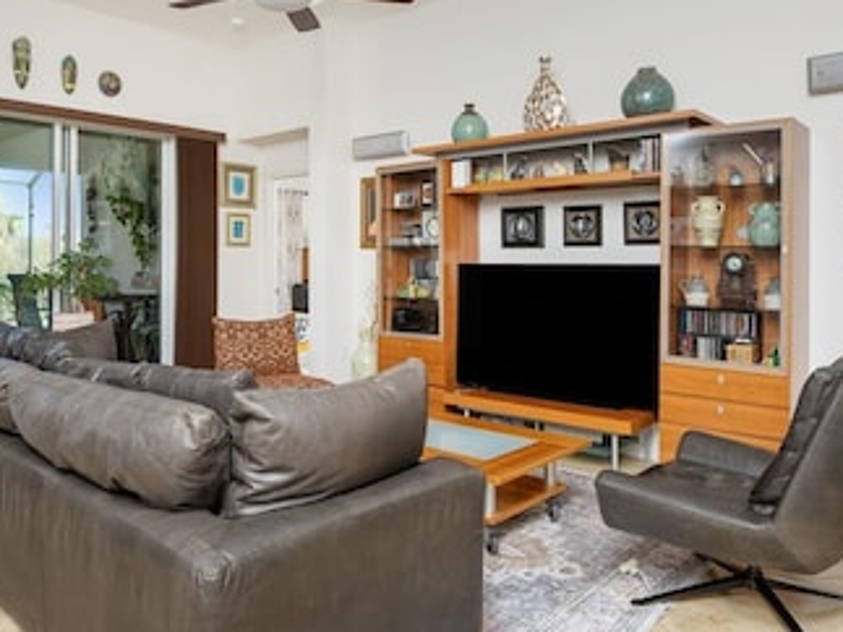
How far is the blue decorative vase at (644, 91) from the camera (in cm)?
400.4
